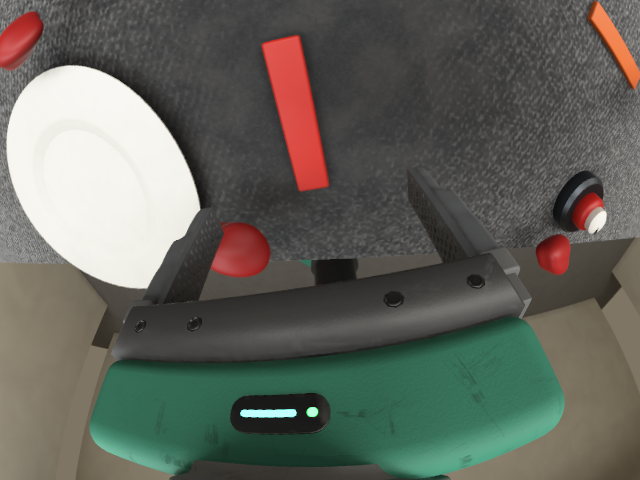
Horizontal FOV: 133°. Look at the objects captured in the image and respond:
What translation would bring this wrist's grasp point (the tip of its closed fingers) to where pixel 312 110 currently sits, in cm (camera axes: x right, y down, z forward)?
(0.0, -9.0, 6.8)

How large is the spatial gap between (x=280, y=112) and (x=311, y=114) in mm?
27

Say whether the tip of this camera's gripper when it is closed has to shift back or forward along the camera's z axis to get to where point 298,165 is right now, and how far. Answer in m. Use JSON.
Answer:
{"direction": "forward", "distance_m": 0.104}

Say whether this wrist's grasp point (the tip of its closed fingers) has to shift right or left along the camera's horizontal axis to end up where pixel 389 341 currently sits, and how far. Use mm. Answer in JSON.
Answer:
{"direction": "right", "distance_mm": 20}

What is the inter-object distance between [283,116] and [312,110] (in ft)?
0.085

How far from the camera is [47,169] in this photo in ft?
0.748

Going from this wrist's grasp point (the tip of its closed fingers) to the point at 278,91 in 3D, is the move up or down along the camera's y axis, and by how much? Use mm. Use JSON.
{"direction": "up", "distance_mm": 103}

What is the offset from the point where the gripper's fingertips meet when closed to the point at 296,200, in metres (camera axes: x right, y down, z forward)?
(-0.019, -0.021, 0.143)

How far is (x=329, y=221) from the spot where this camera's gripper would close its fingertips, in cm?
16.5

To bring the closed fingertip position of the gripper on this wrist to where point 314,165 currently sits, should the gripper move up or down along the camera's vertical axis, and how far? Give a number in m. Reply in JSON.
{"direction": "up", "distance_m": 0.050}

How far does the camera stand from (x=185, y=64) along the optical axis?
189 mm

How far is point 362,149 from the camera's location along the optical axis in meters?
0.256

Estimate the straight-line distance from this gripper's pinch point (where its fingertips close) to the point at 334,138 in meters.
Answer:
0.124

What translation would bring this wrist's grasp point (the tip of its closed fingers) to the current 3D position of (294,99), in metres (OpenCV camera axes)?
(-0.016, -0.098, 0.061)

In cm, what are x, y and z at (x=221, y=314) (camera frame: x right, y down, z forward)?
(-2.5, 1.9, 6.6)

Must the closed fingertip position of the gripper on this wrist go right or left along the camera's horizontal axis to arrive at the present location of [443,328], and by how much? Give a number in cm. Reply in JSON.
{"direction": "right", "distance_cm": 3.1}

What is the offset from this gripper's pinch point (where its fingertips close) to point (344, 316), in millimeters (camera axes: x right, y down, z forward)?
(11, 38, -92)

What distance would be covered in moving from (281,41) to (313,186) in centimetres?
14.3

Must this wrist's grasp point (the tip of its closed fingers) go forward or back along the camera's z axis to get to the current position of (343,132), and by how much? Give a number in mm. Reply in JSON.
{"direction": "forward", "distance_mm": 93}

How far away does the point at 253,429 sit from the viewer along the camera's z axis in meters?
0.040
